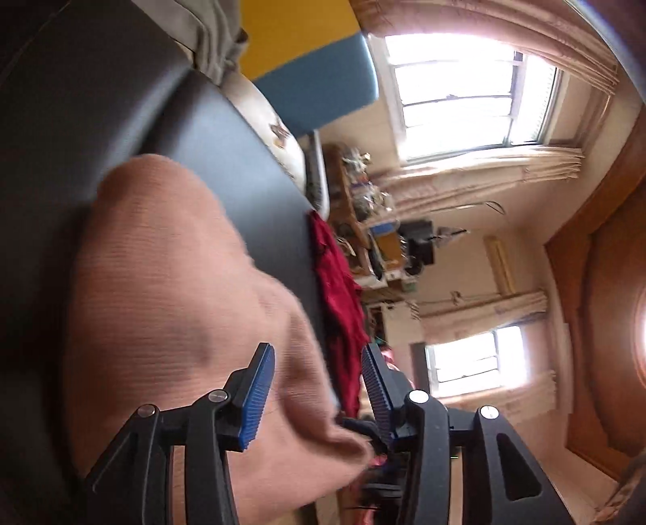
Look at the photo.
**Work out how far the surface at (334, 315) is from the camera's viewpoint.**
0.562m.

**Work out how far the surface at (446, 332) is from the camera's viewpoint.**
2.659m.

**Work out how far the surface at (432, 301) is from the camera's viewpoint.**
2.815m.

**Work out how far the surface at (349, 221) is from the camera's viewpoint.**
1.327m.

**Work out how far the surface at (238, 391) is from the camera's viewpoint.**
0.083m.

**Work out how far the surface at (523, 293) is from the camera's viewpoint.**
2.342m.

